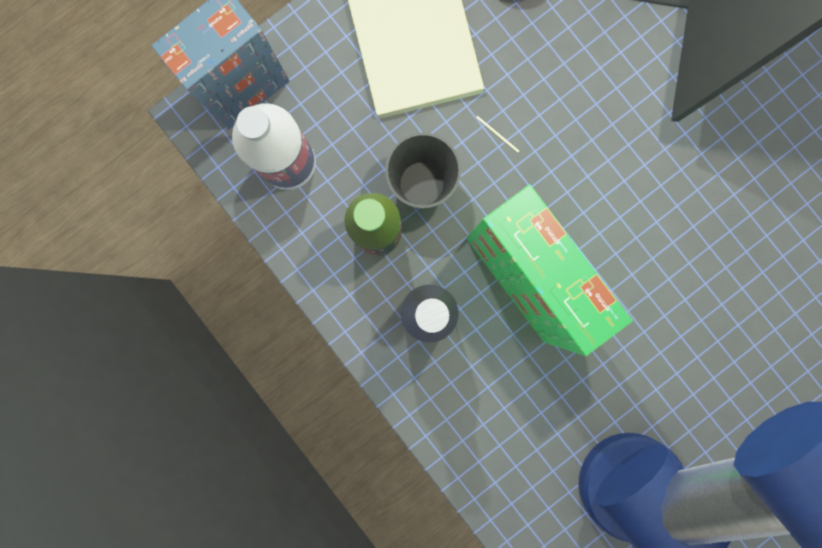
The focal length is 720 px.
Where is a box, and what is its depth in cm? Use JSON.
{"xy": [547, 275], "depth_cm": 67.3}
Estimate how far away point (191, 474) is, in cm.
110.9
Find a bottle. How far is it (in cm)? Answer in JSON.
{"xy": [273, 145], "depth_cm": 72.4}
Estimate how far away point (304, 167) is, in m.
0.828
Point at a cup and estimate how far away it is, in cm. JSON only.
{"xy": [423, 169], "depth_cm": 88.5}
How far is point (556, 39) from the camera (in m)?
0.895
